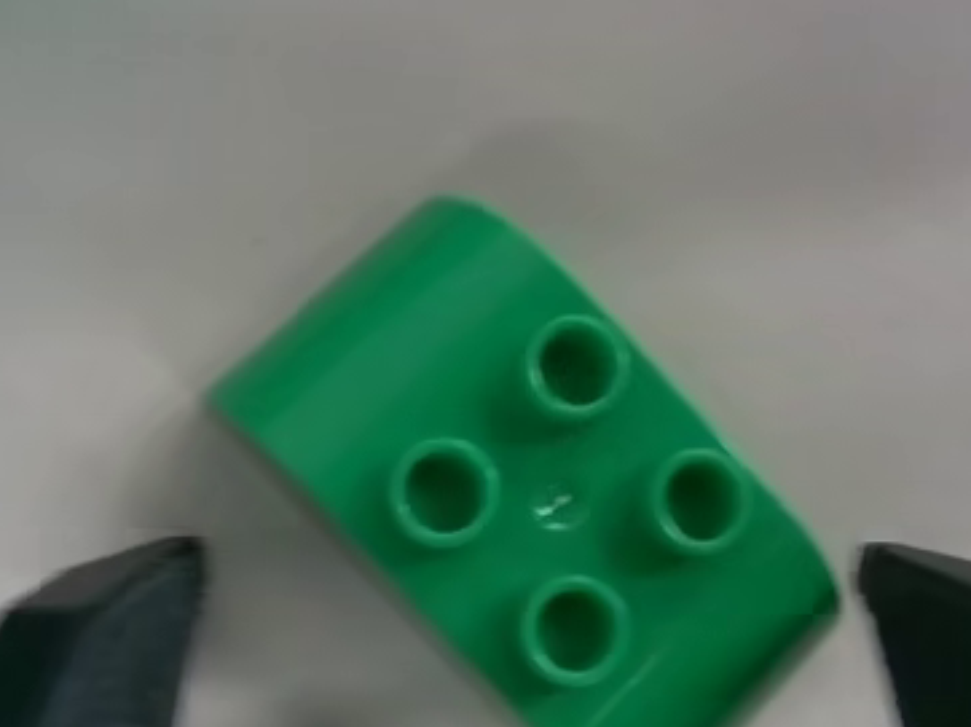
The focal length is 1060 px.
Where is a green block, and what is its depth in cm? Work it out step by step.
Pixel: (537, 500)
Edges: (335, 283), (746, 706)
Span in pixels = sqrt((746 - 335)^2 + (706 - 283)^2) = 590 px
True span: about 5.7 cm
Distance from the camera = focal length * true span / span in pixels = 1060 * 5.7 / 590 = 10.2 cm
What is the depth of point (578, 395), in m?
0.100
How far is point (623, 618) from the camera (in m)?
0.096
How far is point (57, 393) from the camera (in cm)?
10.9
